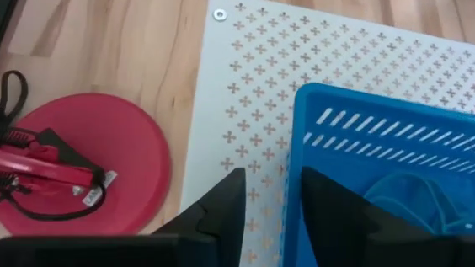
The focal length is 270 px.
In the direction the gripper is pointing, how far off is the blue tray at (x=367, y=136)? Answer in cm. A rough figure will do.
4 centimetres.
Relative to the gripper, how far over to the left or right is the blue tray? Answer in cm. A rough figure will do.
Right: 5 centimetres.
